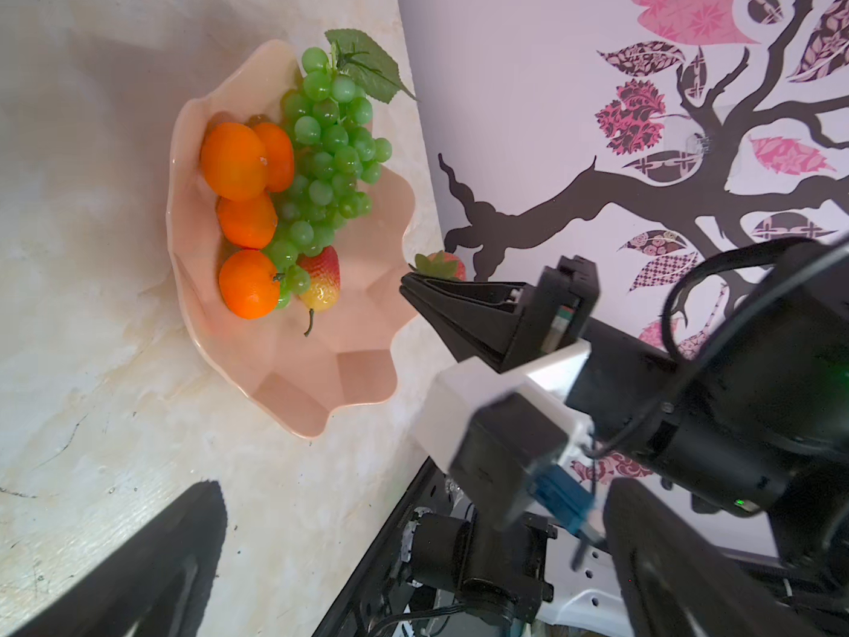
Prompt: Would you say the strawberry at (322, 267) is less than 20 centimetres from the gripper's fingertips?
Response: No

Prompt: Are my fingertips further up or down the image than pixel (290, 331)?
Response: The fingertips are further down in the image.

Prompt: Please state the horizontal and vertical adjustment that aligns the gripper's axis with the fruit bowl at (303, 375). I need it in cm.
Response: The sideways and vertical offset from the gripper's axis to the fruit bowl at (303, 375) is 7.9 centimetres to the left and 10.9 centimetres down.

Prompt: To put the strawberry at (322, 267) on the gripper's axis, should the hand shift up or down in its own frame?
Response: In the gripper's frame, pointing straight at the strawberry at (322, 267) requires the gripper to move down.

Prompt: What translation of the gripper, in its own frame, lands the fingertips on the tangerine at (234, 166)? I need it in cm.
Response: Estimate: 10.0 centimetres to the left, 3.6 centimetres up and 17.1 centimetres forward.

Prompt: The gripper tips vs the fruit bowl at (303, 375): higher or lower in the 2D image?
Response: In the 2D image, the gripper tips appear lower than the fruit bowl at (303, 375).

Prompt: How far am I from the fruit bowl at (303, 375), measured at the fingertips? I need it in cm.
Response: Distance is 22.1 centimetres.

